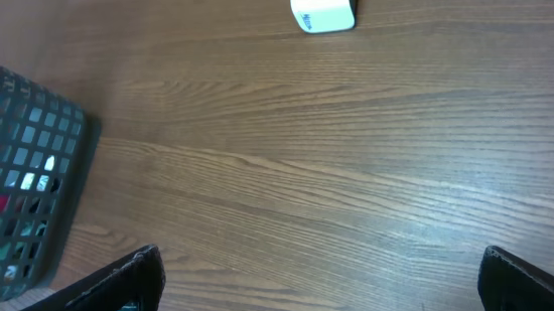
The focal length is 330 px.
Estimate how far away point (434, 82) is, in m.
0.425
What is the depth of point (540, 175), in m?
0.350
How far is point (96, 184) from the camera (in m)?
0.614
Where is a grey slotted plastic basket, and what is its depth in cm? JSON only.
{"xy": [50, 131], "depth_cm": 55.5}
